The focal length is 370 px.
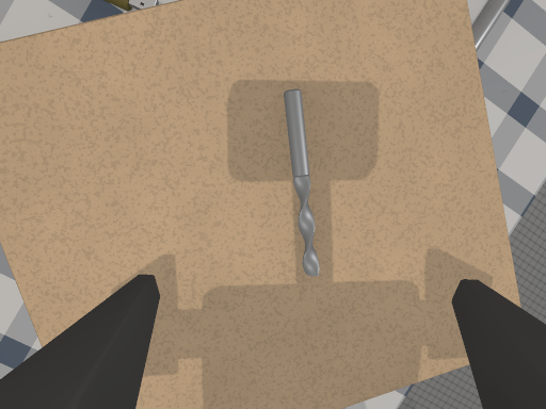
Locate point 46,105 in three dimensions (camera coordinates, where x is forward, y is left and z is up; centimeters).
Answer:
(13.7, 8.4, 3.7)

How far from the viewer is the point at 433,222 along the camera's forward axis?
162 mm

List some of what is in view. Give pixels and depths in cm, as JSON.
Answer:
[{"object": "box", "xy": [220, 201], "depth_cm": 14.9}]

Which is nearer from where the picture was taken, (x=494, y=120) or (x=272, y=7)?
(x=272, y=7)

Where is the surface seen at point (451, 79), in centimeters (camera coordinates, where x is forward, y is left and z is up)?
(15.5, -7.5, 5.3)

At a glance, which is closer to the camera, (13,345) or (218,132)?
(218,132)

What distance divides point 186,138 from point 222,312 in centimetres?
7.3

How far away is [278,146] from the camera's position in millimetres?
149

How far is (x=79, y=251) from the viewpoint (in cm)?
14.5

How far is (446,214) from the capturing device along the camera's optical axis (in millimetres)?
162

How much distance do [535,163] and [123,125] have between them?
9.34 inches

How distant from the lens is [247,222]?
152 millimetres

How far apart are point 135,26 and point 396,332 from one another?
0.167 meters

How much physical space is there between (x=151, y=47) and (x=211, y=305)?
105 mm

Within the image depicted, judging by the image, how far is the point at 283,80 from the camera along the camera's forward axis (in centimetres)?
14.6

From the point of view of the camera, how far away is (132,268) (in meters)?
0.148

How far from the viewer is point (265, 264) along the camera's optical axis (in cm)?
15.5
